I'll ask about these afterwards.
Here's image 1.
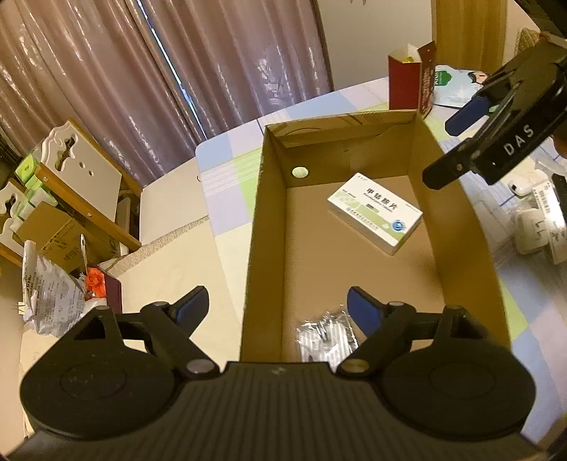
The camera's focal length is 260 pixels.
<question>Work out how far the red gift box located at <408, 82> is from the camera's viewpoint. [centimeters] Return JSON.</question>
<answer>{"answer_cm": 38.6}</answer>
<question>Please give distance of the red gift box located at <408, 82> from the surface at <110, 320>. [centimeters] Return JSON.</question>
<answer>{"answer_cm": 52.1}</answer>
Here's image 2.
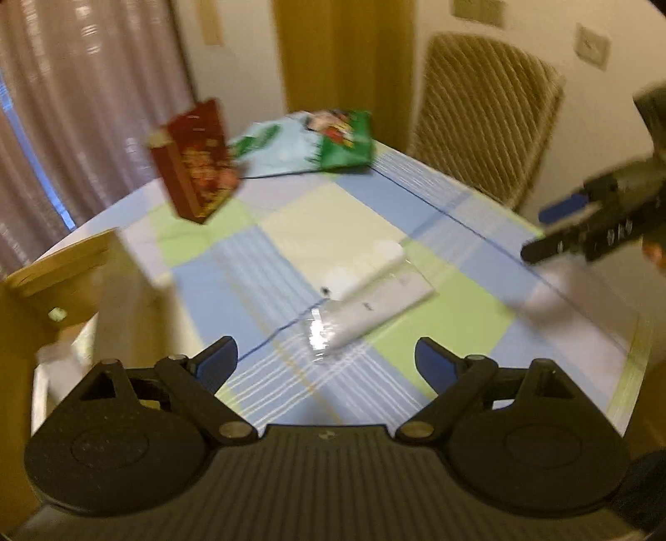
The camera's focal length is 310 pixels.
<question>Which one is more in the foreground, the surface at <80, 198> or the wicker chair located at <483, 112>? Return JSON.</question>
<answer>{"answer": "wicker chair located at <483, 112>"}</answer>
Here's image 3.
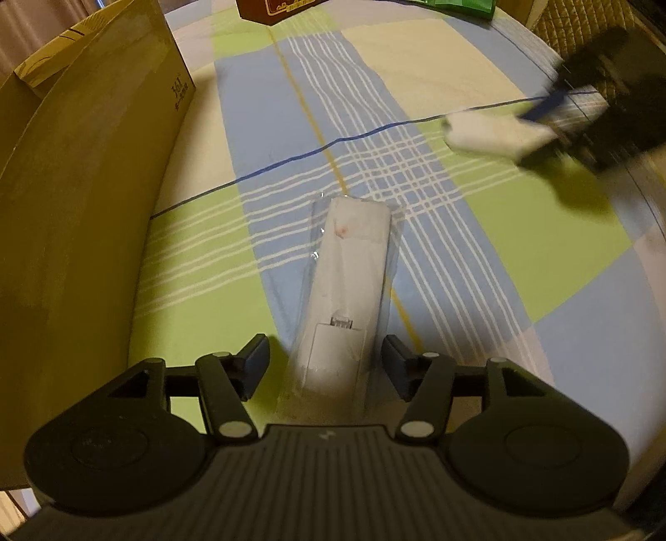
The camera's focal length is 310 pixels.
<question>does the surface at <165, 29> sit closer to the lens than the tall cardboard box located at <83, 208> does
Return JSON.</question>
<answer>{"answer": false}</answer>
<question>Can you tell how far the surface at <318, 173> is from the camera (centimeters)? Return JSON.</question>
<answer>{"answer_cm": 20.8}</answer>
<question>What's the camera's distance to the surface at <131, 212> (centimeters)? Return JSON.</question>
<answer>{"answer_cm": 18.0}</answer>
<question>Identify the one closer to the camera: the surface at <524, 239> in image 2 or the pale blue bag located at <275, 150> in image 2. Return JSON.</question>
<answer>{"answer": "surface at <524, 239> in image 2"}</answer>
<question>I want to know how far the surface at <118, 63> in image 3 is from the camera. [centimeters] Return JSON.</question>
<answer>{"answer_cm": 13.5}</answer>
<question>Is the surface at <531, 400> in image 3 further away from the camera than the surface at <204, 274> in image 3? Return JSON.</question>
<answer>{"answer": false}</answer>
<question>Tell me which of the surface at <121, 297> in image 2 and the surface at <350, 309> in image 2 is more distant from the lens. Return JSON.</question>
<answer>{"answer": "surface at <350, 309> in image 2"}</answer>
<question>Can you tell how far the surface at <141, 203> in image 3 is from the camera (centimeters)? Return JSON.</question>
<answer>{"answer_cm": 19.1}</answer>
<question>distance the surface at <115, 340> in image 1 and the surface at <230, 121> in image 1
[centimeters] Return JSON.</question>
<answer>{"answer_cm": 155.0}</answer>
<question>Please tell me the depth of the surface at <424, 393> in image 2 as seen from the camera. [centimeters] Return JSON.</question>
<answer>{"answer_cm": 26.5}</answer>
